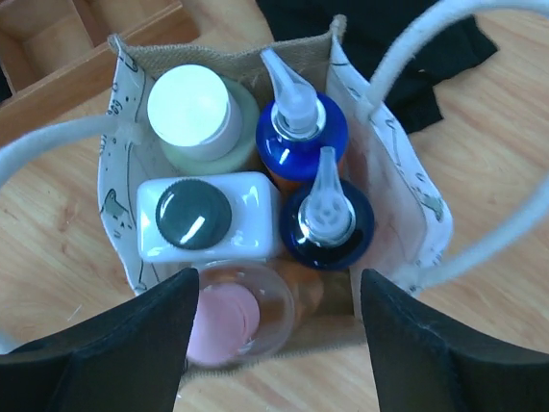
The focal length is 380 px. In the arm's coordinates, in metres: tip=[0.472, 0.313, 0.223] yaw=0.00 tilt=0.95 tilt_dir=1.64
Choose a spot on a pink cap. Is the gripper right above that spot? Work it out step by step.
Pink cap: pixel (227, 317)
Going straight down, the gripper lands at: (290, 273)
Offset right in the image ≈ -0.022 m
Offset up in the image ≈ -0.016 m
Image right, in the arm's axes = (cos(yaw), sin(yaw)) = (cos(0.00), sin(0.00)) = (1.000, 0.000)
Image up, in the arm's axes = (-sin(yaw), cos(yaw)) = (0.000, 1.000)
Move = offset right × image right + offset up × image up = -0.022 × (1.000, 0.000) + (-0.016) × (0.000, 1.000) = (-0.022, -0.016) m
Target = tip + move = (0.472, 0.313) + (-0.022, -0.016) = (0.450, 0.297) m
Distance to move = √((-0.022)² + (-0.016)²) = 0.027 m
Lined up (within 0.02 m)? 0.027 ≥ 0.02, so no
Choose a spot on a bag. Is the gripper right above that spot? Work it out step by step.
Bag: pixel (413, 216)
Going straight down, the gripper lands at: (290, 273)
Offset right in the image ≈ 0.072 m
Offset up in the image ≈ 0.034 m
Image right, in the arm's axes = (cos(yaw), sin(yaw)) = (cos(0.00), sin(0.00)) = (1.000, 0.000)
Image up, in the arm's axes = (-sin(yaw), cos(yaw)) = (0.000, 1.000)
Move = offset right × image right + offset up × image up = 0.072 × (1.000, 0.000) + 0.034 × (0.000, 1.000) = (0.072, 0.034) m
Target = tip + move = (0.472, 0.313) + (0.072, 0.034) = (0.544, 0.347) m
Distance to move = √(0.072² + 0.034²) = 0.080 m
Lined up (within 0.02 m)? 0.080 ≥ 0.02, so no
